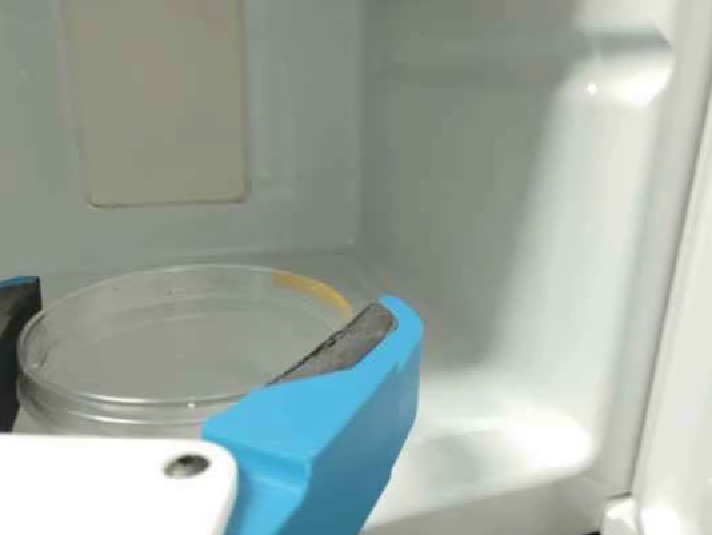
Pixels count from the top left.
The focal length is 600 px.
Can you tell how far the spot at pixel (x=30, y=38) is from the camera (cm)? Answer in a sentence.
The spot at pixel (x=30, y=38) is at a depth of 35.9 cm.
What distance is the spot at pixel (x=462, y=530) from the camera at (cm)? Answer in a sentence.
The depth of the spot at pixel (x=462, y=530) is 21.2 cm.
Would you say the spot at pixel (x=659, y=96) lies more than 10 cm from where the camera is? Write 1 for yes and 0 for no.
1
